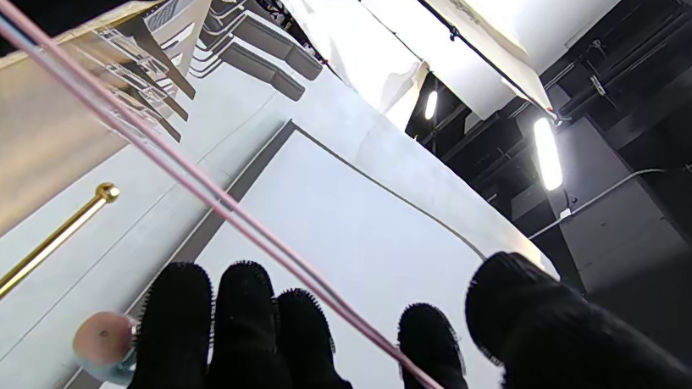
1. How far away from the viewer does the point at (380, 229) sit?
Approximately 1.01 metres.
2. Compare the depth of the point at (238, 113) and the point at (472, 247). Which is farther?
The point at (472, 247).
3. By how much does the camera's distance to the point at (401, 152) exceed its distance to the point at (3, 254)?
Approximately 0.85 metres.
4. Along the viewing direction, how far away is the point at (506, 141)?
Approximately 4.84 metres.
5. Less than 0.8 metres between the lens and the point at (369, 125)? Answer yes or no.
No.
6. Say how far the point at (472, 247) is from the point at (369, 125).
Approximately 0.43 metres.
